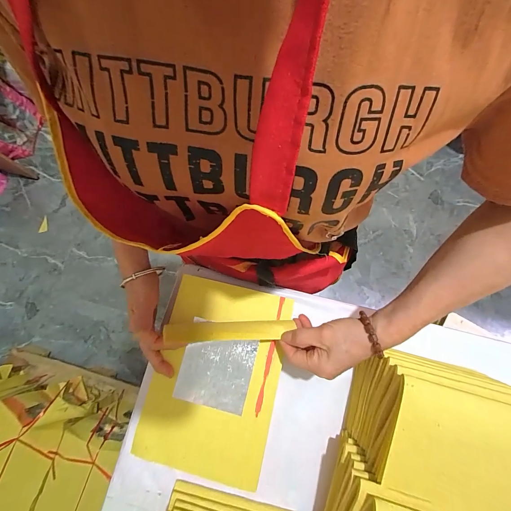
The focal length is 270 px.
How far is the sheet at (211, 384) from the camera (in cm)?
35.2
